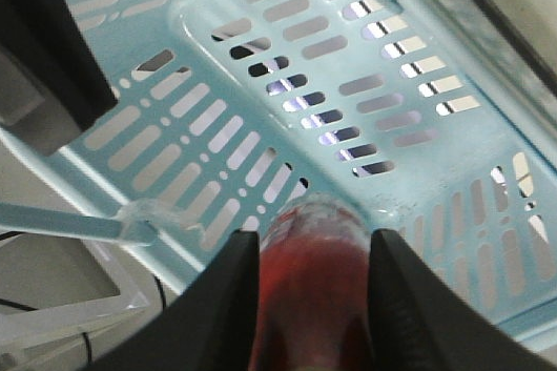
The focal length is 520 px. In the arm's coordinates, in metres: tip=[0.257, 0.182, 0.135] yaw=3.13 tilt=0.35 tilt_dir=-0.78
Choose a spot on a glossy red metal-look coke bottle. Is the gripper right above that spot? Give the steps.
Glossy red metal-look coke bottle: at (312, 355)
Spot straight below the gripper: (313, 268)
Error right in the picture ≈ 0.006 m
Error up in the picture ≈ -0.007 m
Picture right, in the arm's axes = (cos(yaw), sin(yaw)) = (cos(3.13), sin(3.13)) = (-1.000, 0.012)
Picture up, in the arm's axes = (-sin(yaw), cos(yaw)) = (-0.012, -1.000)
Move = error right × picture right + error up × picture up = 0.006 × (-1.000, 0.012) + (-0.007) × (-0.012, -1.000) = (-0.006, 0.007) m
New position = tip + move = (0.257, 0.182) + (-0.006, 0.007) = (0.251, 0.189) m
Distance to move = √((-0.006)² + 0.007²) = 0.009 m
Lined up (within 0.02 m)? 0.009 < 0.02, so yes
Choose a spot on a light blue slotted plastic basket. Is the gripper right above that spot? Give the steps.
Light blue slotted plastic basket: at (283, 65)
Spot straight below the gripper: (313, 268)
Error right in the picture ≈ -0.083 m
Error up in the picture ≈ 0.049 m
Picture right, in the arm's axes = (cos(yaw), sin(yaw)) = (cos(3.13), sin(3.13)) = (-1.000, 0.012)
Picture up, in the arm's axes = (-sin(yaw), cos(yaw)) = (-0.012, -1.000)
Move = error right × picture right + error up × picture up = -0.083 × (-1.000, 0.012) + 0.049 × (-0.012, -1.000) = (0.082, -0.050) m
New position = tip + move = (0.257, 0.182) + (0.082, -0.050) = (0.339, 0.132) m
Distance to move = √(0.082² + (-0.050)²) = 0.096 m
Lined up (within 0.02 m)? 0.096 ≥ 0.02, so no
